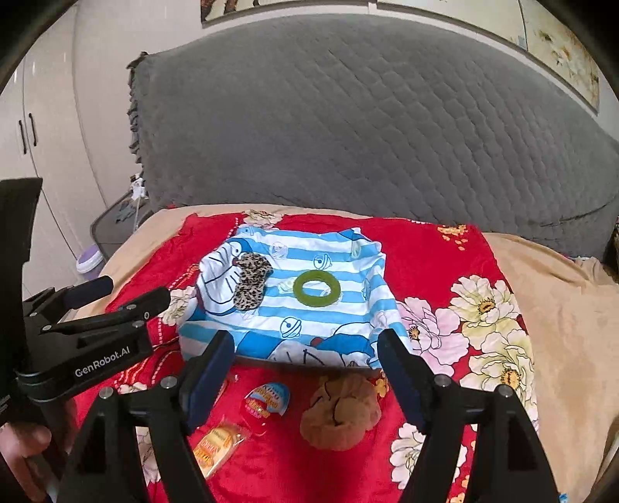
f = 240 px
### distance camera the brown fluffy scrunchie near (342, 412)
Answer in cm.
About 23.0 centimetres from the camera.

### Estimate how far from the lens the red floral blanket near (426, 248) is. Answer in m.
Roughly 0.465 metres.

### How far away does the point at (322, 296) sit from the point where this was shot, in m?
It's roughly 0.405 metres from the lens.

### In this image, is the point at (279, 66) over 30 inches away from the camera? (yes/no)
No.

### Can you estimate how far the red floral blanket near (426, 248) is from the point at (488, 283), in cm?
Just about 15.8 centimetres.

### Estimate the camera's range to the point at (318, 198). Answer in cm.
That's 64.5 centimetres.

